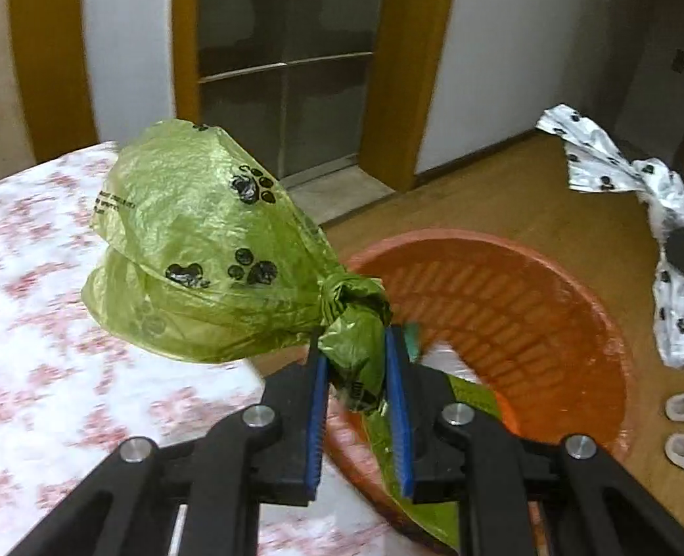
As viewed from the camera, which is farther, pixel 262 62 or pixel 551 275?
pixel 262 62

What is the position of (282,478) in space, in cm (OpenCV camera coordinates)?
(-1.1, 3.6, 6.5)

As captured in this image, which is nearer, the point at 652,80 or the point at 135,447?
the point at 135,447

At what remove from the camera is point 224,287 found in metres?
0.113

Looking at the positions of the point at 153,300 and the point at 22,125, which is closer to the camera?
the point at 153,300

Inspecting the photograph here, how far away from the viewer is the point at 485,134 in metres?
2.037

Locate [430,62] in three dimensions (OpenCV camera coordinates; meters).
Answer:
(0.331, -0.810, 1.348)

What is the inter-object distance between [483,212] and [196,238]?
71.98 inches

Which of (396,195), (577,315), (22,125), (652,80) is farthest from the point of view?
(652,80)

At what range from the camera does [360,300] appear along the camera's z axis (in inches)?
4.49

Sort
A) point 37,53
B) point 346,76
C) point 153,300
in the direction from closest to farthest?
point 153,300 < point 37,53 < point 346,76

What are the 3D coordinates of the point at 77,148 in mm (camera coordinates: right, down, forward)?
(-591, -270, 723)

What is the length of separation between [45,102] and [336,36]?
43.70 inches

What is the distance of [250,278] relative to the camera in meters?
0.115

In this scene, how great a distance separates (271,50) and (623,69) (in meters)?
4.159

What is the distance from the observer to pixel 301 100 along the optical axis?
1.457 meters

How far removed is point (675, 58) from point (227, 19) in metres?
4.834

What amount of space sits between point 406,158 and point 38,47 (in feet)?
4.708

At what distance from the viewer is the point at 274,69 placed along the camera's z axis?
1.285 m

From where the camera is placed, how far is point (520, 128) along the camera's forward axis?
231.6 cm

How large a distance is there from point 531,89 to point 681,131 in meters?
2.582

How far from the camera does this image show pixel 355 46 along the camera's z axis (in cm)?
143.7

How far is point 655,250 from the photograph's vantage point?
1.785 metres
